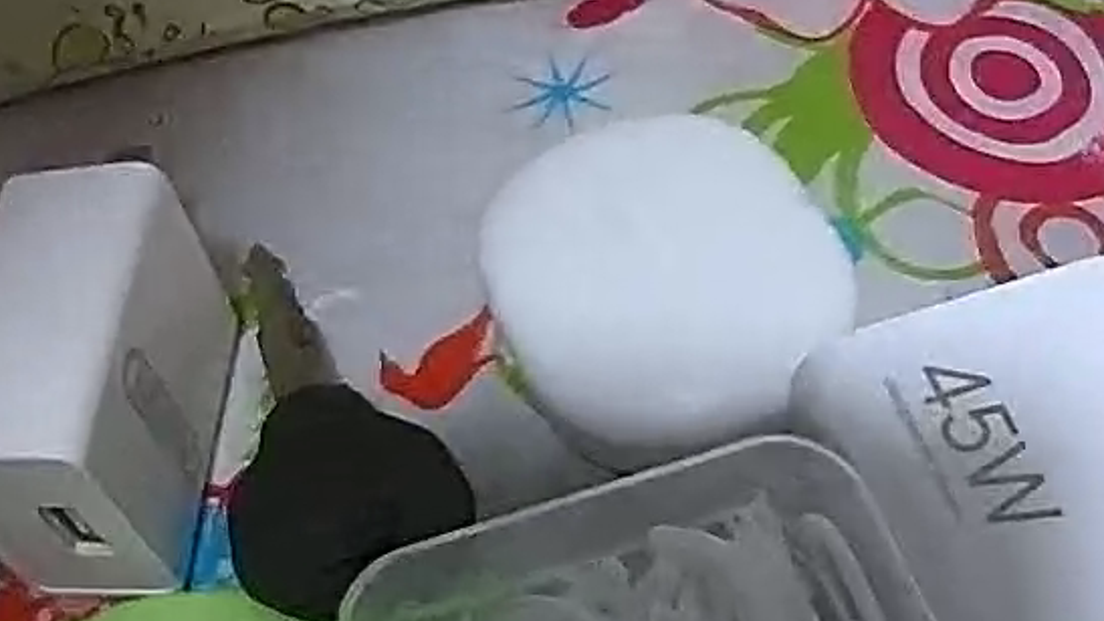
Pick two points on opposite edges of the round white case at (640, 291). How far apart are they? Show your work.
True size ~ 4.6 cm
Edges: (497, 334), (835, 233)
Apparent size = sqrt((835 - 497)**2 + (334 - 233)**2) = 353 px
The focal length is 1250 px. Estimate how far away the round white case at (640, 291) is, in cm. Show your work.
Distance from the camera = focal length * true size / apparent size = 1250 * 4.6 / 353 = 16.3 cm
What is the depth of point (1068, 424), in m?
0.137
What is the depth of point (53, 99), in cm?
20.8
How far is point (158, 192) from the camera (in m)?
0.148
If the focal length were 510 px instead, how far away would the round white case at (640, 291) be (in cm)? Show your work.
Distance from the camera = focal length * true size / apparent size = 510 * 4.6 / 353 = 6.6 cm
